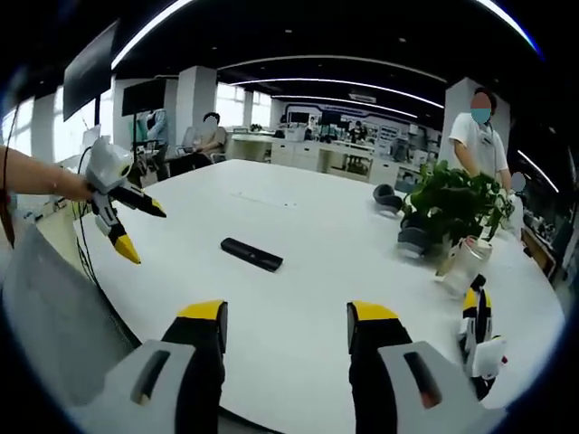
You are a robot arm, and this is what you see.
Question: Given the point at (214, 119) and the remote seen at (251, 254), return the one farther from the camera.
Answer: point at (214, 119)

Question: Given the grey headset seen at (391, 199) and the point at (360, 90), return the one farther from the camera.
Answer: point at (360, 90)

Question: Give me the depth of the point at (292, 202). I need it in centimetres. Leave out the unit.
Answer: 70

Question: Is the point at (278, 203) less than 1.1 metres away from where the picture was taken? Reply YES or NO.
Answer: YES.

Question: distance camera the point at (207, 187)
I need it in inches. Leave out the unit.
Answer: 31

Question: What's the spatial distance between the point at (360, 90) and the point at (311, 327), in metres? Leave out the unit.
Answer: 5.73

